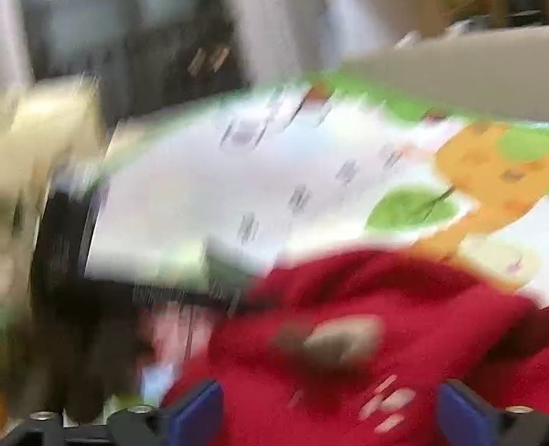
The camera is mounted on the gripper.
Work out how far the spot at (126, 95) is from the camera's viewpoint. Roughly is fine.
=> Roughly 2.7 metres.
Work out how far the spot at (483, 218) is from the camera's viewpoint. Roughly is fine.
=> Roughly 0.6 metres.
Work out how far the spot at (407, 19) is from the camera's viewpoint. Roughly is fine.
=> Roughly 2.3 metres.
